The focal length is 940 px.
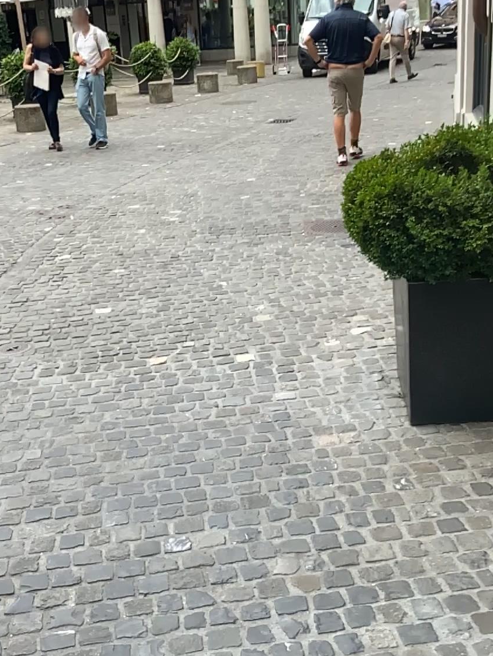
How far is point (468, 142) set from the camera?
11.9 ft

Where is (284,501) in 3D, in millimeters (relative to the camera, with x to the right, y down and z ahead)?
(132, 601, 3217)

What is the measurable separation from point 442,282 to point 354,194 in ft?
1.55

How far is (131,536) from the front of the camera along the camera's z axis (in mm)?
3075

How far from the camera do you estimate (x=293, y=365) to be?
4.45m

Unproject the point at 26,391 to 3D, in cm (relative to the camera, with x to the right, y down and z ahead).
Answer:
(-106, 31, 448)

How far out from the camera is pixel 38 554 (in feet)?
9.90

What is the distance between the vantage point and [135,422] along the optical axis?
3987mm

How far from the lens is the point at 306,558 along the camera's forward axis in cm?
287

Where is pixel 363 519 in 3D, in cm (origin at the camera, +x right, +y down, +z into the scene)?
(38, 63, 306)

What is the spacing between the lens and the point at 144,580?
282 centimetres

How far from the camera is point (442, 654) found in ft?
7.79

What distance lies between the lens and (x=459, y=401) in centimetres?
368
